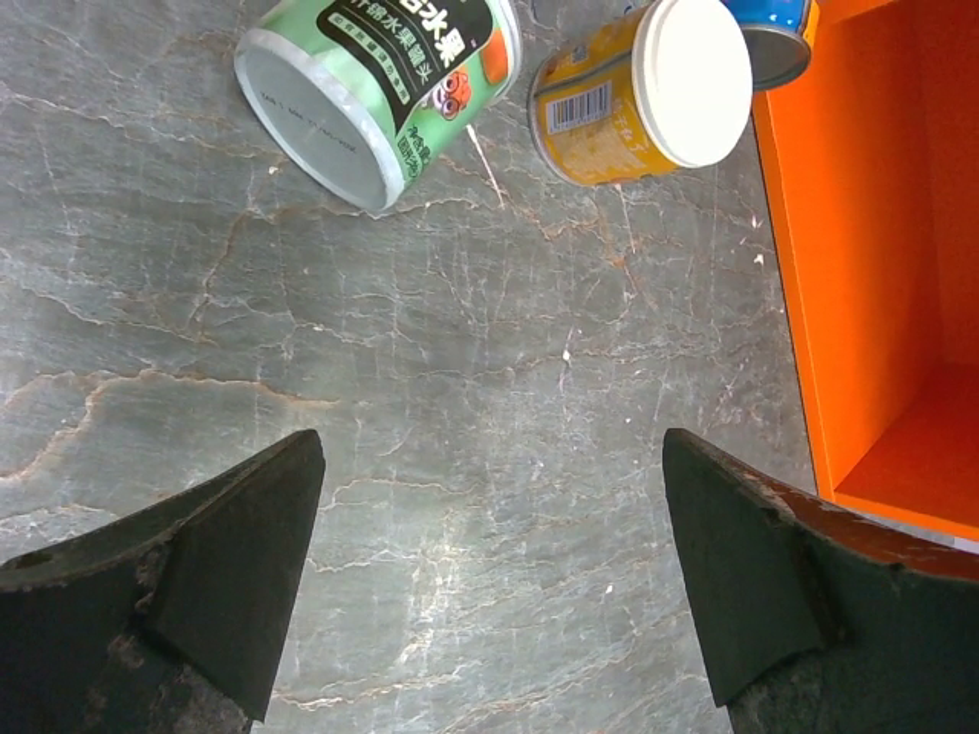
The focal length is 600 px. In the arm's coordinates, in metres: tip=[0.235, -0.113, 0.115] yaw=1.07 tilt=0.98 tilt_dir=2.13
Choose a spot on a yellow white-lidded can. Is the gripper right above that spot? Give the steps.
Yellow white-lidded can: pixel (640, 100)
Going straight down, the gripper lands at: (334, 401)
Gap right in the picture ≈ 0.095 m
Gap up in the picture ≈ 0.114 m
Picture right, in the arm's axes = (cos(yaw), sin(yaw)) = (cos(1.07), sin(1.07)) = (0.480, 0.877)
Picture up, in the arm's axes = (-sin(yaw), cos(yaw)) = (-0.877, 0.480)
Move = gap right * picture right + gap up * picture up = 0.095 * (0.480, 0.877) + 0.114 * (-0.877, 0.480) = (-0.054, 0.138) m
Goal = tip + move = (0.235, -0.113) + (-0.054, 0.138) = (0.181, 0.025) m
Distance to move = sqrt((-0.054)^2 + 0.138^2) = 0.148 m
Lined up (within 0.02 m)? 0.148 >= 0.02, so no
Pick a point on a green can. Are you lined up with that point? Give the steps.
Green can: pixel (361, 84)
Going straight down, the gripper lands at: (334, 401)
Gap right in the picture ≈ -0.015 m (as if seen from straight overhead; perspective puts the point's pixel right of the landing spot)
Gap up in the picture ≈ 0.096 m
Picture right, in the arm's axes = (cos(yaw), sin(yaw)) = (cos(1.07), sin(1.07)) = (0.480, 0.877)
Picture up, in the arm's axes = (-sin(yaw), cos(yaw)) = (-0.877, 0.480)
Move = gap right * picture right + gap up * picture up = -0.015 * (0.480, 0.877) + 0.096 * (-0.877, 0.480) = (-0.091, 0.033) m
Goal = tip + move = (0.235, -0.113) + (-0.091, 0.033) = (0.144, -0.080) m
Distance to move = sqrt((-0.091)^2 + 0.033^2) = 0.097 m
Lined up (within 0.02 m)? 0.097 >= 0.02, so no
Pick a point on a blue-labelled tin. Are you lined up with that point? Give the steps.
Blue-labelled tin: pixel (780, 26)
Going straight down, the gripper lands at: (334, 401)
Gap right in the picture ≈ 0.197 m
Gap up in the picture ≈ 0.169 m
Picture right, in the arm's axes = (cos(yaw), sin(yaw)) = (cos(1.07), sin(1.07)) = (0.480, 0.877)
Picture up, in the arm's axes = (-sin(yaw), cos(yaw)) = (-0.877, 0.480)
Move = gap right * picture right + gap up * picture up = 0.197 * (0.480, 0.877) + 0.169 * (-0.877, 0.480) = (-0.054, 0.254) m
Goal = tip + move = (0.235, -0.113) + (-0.054, 0.254) = (0.181, 0.141) m
Distance to move = sqrt((-0.054)^2 + 0.254^2) = 0.260 m
Lined up (within 0.02 m)? 0.260 >= 0.02, so no
